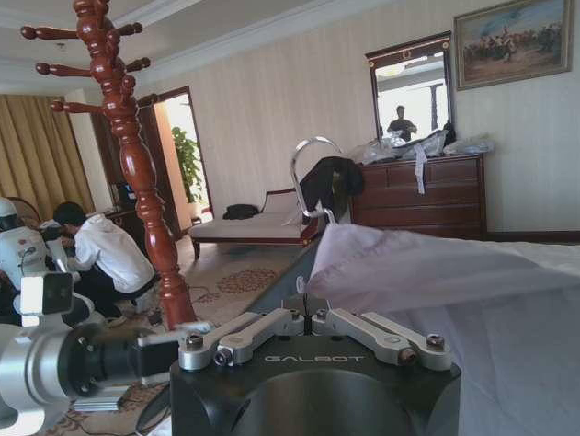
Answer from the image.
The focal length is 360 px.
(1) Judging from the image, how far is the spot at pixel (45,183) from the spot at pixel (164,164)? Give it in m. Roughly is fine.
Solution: 1.56 meters
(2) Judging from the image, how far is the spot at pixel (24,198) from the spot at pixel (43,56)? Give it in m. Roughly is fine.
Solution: 1.64 meters
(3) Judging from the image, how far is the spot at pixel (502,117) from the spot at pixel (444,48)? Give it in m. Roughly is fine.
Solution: 0.78 meters
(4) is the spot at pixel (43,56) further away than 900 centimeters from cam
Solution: No
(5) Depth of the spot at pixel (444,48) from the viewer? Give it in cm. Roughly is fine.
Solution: 315 centimeters
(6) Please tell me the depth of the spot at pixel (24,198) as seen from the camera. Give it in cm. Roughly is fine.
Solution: 421 centimeters
